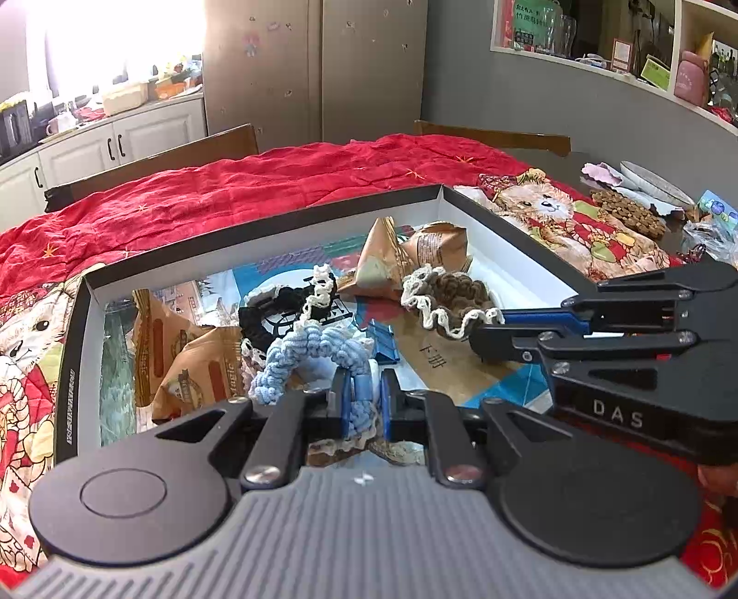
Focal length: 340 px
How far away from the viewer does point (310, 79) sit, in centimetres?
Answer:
112.0
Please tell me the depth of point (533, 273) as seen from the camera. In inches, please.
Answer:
9.6
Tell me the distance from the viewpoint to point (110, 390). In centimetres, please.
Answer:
15.6
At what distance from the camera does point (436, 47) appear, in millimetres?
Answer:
1203
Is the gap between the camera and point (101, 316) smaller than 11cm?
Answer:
nope
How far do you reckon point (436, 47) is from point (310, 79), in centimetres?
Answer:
58.9
